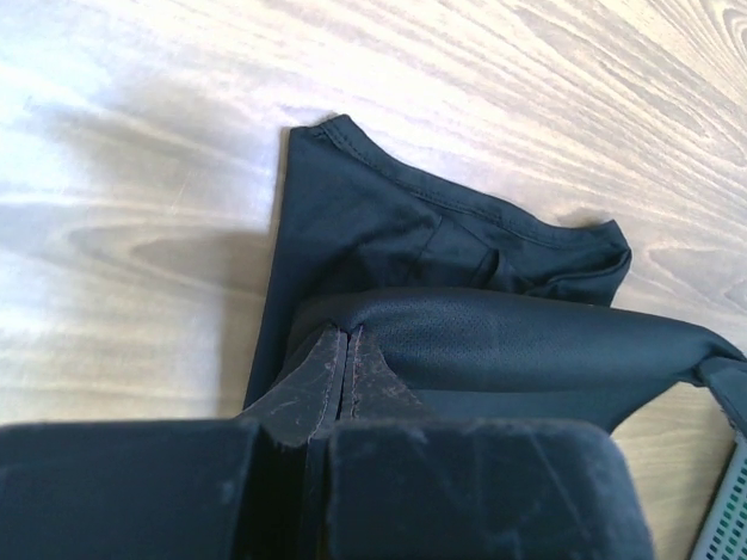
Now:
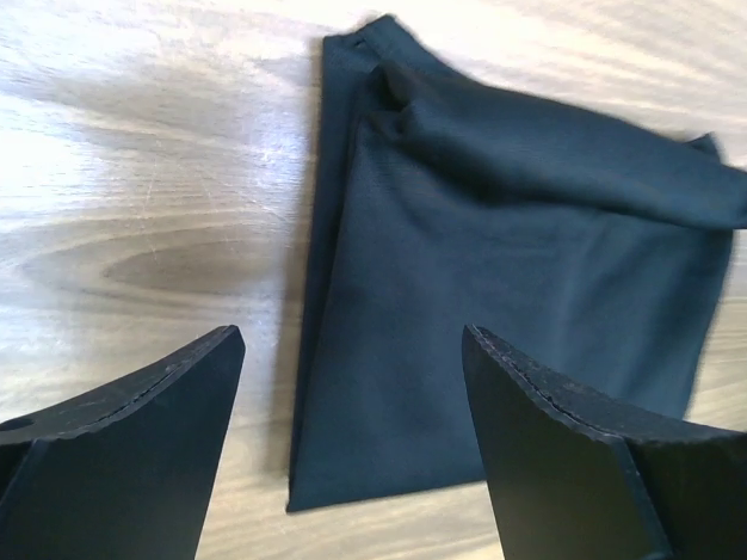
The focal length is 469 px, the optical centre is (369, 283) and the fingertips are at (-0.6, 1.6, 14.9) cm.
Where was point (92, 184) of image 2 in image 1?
[138, 179]
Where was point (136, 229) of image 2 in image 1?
[165, 219]
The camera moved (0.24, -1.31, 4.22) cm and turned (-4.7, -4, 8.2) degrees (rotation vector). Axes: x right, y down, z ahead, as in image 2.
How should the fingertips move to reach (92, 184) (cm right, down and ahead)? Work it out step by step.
Match in image 1: (138, 179)
Lens distortion: small
Without the rotation = (138, 179) rotated by (4.7, 4, -8.2) degrees = (159, 174)
Shift in x = 159 - 92 = 67 px
Pixels from centre = 159 - 369 = -210 px
Depth = (focal length * move right - pixels from centre * move ahead) / shift = (469 * 0.24 - (-210) * 4.22) / 67 = (112.56 - (-886.2)) / 67 = 998.76 / 67 = 14.9 cm
Right of the camera = (x - centre x) * depth / focal length = (92 - 369) * 14.9 / 469 = -8.8 cm
Down from the camera = (y - centre y) * depth / focal length = (184 - 283) * 14.9 / 469 = -3.1 cm
From the fingertips = (right, down, depth) - fingertips = (-8.8, -3.1, 14.9) - (-0.6, 1.6, 14.9) = (-8.2, -4.7, 0.0) cm
Would the fingertips close on that exact spot? no
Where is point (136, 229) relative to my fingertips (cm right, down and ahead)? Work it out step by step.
Match in image 1: (165, 219)
Lens distortion: small
Without the rotation = (165, 219) rotated by (4.7, 4, -8.2) degrees = (191, 209)
Shift in x = 191 - 136 = 55 px
Pixels from centre = 191 - 369 = -178 px
Depth = (focal length * move right - pixels from centre * move ahead) / shift = (469 * 0.24 - (-178) * 4.22) / 55 = (112.56 - (-751.16)) / 55 = 863.72 / 55 = 15.7 cm
Right of the camera = (x - centre x) * depth / focal length = (136 - 369) * 15.7 / 469 = -7.8 cm
Down from the camera = (y - centre y) * depth / focal length = (229 - 283) * 15.7 / 469 = -1.8 cm
From the fingertips = (right, down, depth) - fingertips = (-7.8, -1.8, 15.7) - (-0.6, 1.6, 14.9) = (-7.2, -3.4, 0.8) cm
Would the fingertips close on that exact spot? no
